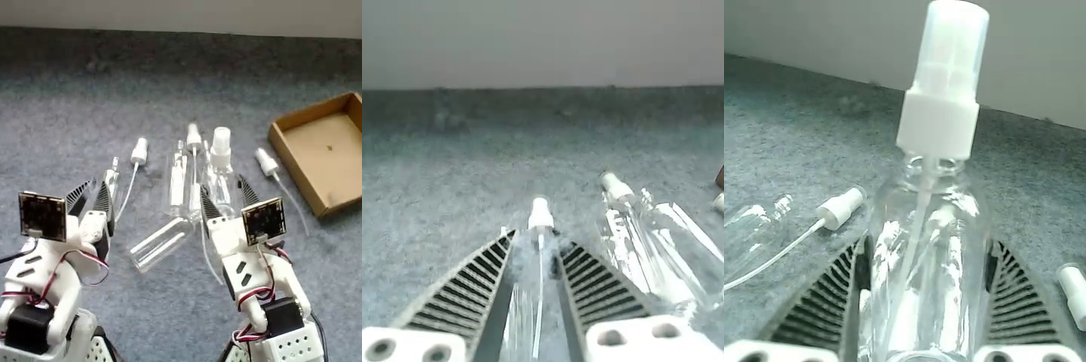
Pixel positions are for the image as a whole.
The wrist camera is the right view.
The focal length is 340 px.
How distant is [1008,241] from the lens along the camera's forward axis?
270mm

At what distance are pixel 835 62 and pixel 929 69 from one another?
1.508ft

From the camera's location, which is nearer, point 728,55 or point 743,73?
point 743,73

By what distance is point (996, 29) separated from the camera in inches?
15.73

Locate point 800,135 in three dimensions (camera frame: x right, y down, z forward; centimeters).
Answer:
(-11.6, -5.1, 38.8)

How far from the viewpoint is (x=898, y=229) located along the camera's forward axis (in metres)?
0.10

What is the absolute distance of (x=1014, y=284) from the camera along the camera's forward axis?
100 millimetres

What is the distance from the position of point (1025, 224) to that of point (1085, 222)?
0.05 metres

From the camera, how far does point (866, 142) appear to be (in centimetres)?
38.2

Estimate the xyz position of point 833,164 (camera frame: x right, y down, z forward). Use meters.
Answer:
(-0.071, -0.016, 0.347)

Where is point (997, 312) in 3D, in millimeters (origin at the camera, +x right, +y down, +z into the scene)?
(25, 36, 92)

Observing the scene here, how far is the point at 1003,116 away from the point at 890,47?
179mm

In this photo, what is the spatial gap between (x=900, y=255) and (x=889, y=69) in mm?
419

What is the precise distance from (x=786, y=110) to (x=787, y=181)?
0.14m

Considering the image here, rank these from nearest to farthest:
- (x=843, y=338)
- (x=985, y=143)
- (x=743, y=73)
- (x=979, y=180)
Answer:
(x=843, y=338)
(x=979, y=180)
(x=985, y=143)
(x=743, y=73)

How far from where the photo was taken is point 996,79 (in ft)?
1.41

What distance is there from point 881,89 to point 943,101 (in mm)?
416

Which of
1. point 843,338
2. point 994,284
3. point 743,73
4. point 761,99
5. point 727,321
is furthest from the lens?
point 743,73

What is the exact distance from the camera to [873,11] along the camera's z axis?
0.45m

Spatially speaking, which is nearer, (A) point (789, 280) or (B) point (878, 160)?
(A) point (789, 280)

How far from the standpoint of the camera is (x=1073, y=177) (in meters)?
0.34

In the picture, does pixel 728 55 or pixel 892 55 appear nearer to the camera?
pixel 892 55

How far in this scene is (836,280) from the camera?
3.89 inches
